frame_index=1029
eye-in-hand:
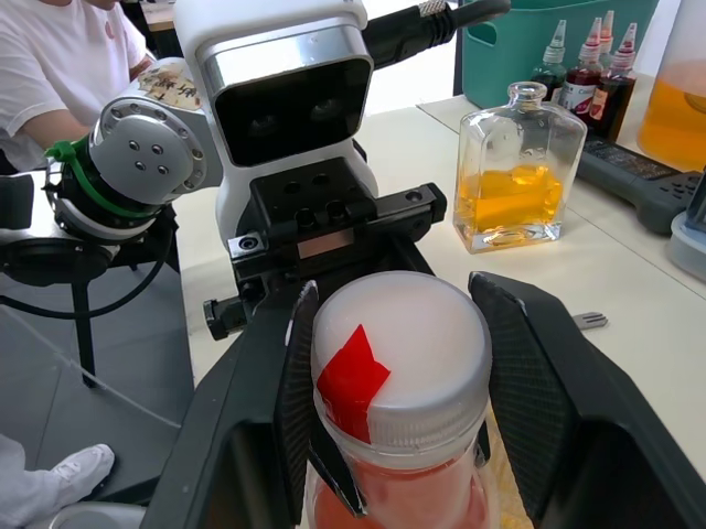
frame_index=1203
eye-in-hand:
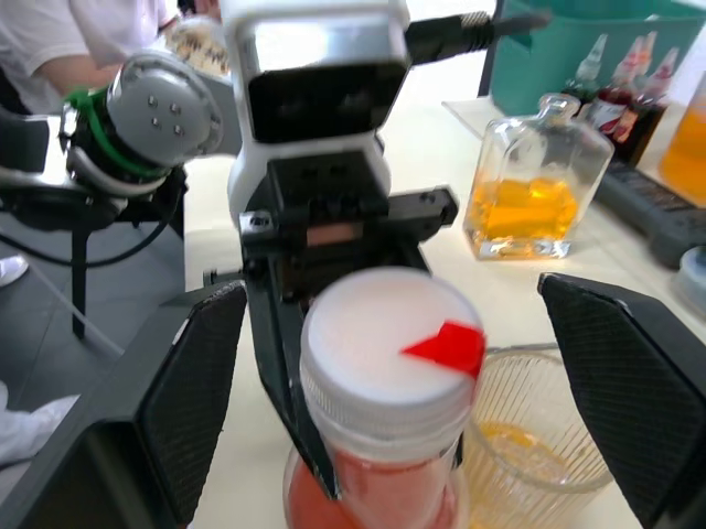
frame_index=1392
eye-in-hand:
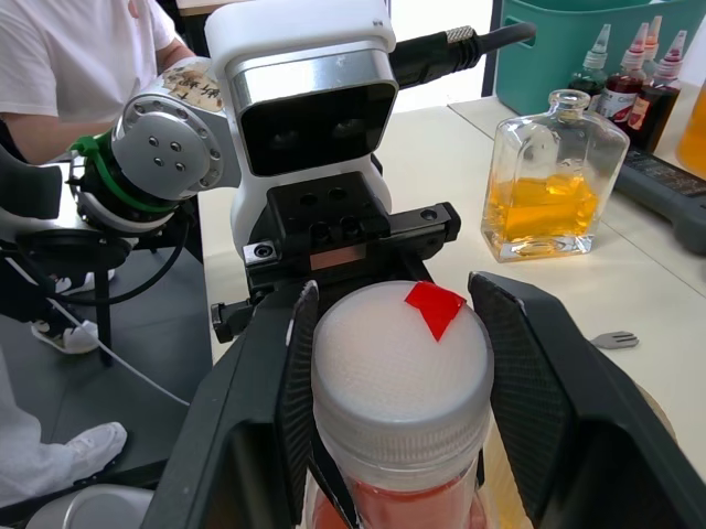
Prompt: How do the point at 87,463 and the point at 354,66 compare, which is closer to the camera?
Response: point at 354,66

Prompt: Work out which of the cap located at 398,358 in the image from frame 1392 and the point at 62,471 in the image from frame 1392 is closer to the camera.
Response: cap located at 398,358 in the image from frame 1392

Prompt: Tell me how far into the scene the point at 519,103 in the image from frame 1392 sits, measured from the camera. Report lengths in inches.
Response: 24.6

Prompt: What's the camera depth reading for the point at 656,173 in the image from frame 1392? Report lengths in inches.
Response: 17.2

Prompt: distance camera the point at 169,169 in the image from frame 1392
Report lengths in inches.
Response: 8.6

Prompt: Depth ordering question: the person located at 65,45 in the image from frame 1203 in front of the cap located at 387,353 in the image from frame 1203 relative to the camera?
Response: nope

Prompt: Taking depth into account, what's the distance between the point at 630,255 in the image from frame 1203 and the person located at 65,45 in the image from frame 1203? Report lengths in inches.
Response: 40.7

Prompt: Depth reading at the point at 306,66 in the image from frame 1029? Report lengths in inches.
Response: 3.8

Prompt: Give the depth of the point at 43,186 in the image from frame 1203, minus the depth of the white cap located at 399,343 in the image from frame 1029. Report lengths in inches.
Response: 6.8

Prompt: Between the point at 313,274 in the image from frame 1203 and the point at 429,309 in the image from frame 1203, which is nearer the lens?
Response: point at 429,309 in the image from frame 1203

